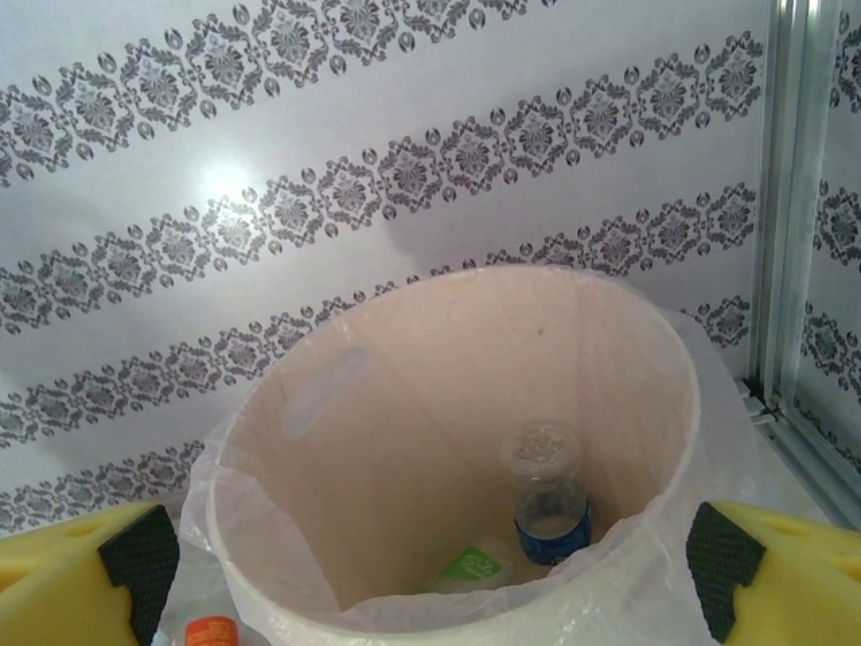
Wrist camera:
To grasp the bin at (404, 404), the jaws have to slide left.
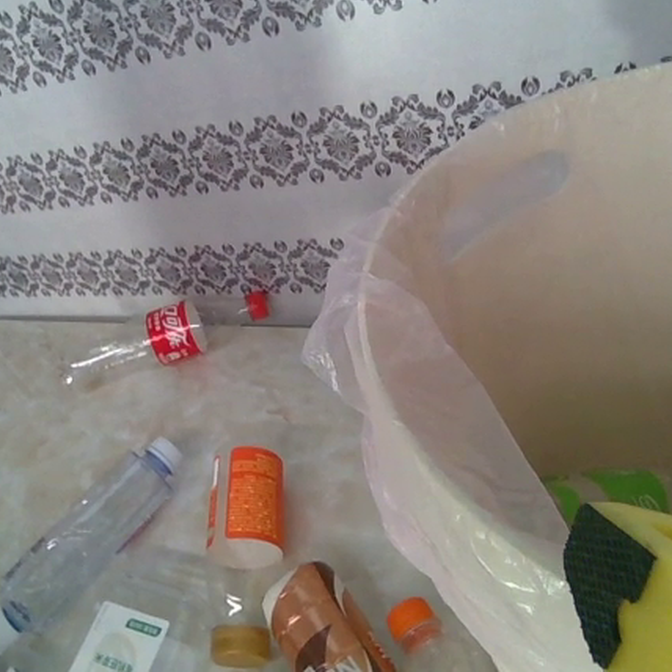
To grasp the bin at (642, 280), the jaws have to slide right.
